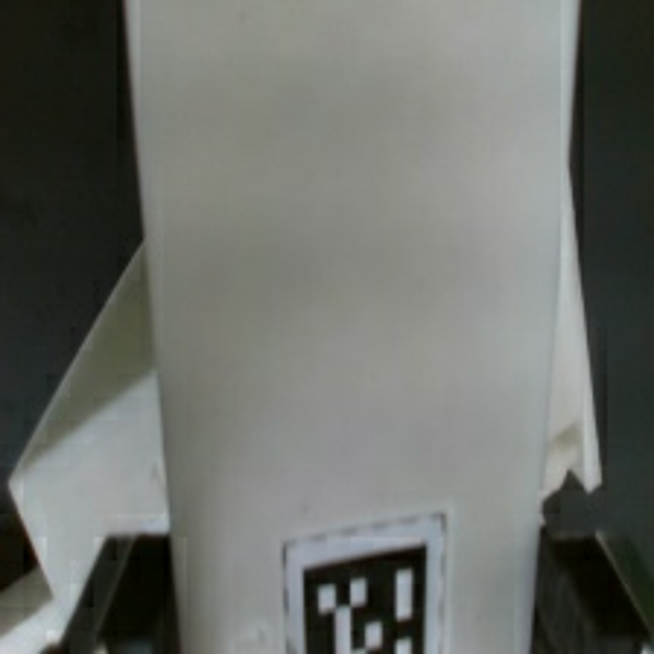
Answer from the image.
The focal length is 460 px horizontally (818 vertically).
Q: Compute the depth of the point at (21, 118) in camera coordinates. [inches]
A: That's 8.0 inches.
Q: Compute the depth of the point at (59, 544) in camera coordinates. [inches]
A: That's 4.2 inches.
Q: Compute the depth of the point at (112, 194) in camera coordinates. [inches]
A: That's 8.4 inches.
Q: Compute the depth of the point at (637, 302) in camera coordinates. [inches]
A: That's 10.5 inches.
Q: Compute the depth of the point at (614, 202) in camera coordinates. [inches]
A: That's 10.0 inches.
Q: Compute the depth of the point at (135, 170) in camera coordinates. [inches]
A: That's 8.4 inches.
